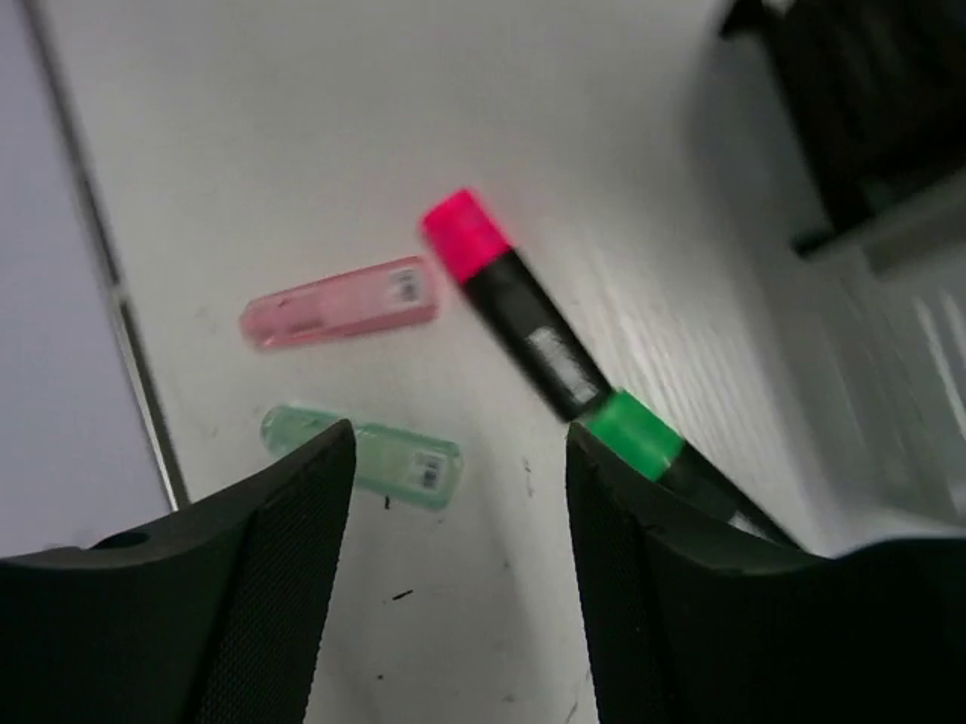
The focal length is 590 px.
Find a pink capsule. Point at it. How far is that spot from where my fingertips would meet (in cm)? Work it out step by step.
Where the fingertips would meet: at (458, 436), depth ≈ 14.9 cm
Pink capsule: at (340, 302), depth ≈ 24.4 cm
Ahead = object depth - fingertip depth = 24.4 - 14.9 = 9.5 cm
Right of the fingertips ≈ -5.3 cm
Down from the fingertips ≈ -4.5 cm
Total distance = sqrt(ahead^2 + right^2 + down^2) = sqrt(9.5^2 + (-5.3)^2 + (-4.5)^2) = 11.8 cm
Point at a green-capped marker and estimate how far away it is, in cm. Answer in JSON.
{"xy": [642, 438], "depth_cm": 23.1}
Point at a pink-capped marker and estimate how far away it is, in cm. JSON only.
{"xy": [513, 302], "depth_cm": 23.7}
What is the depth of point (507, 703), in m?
0.243
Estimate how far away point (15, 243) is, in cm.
26.5
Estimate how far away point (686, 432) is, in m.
0.245
